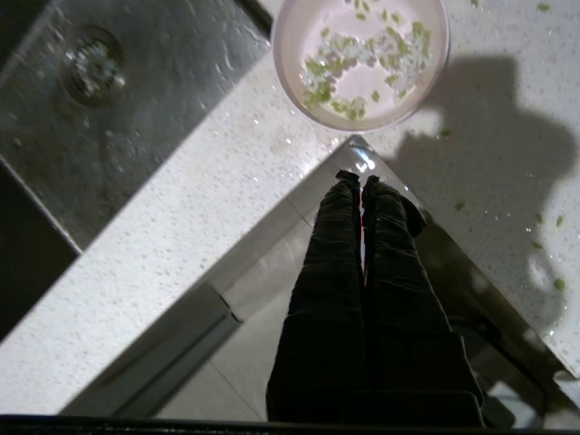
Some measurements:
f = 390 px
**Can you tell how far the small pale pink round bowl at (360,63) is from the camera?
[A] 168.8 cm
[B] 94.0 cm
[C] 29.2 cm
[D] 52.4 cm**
C

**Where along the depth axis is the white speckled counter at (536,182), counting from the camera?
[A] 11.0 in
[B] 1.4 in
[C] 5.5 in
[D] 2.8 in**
A

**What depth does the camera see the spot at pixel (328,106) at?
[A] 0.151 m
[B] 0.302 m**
B

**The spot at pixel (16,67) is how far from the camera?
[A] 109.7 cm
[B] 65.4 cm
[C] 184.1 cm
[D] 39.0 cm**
B

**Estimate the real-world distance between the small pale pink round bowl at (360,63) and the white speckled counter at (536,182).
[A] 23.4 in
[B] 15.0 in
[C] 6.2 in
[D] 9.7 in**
C

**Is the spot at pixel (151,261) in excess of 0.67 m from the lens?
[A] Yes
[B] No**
B

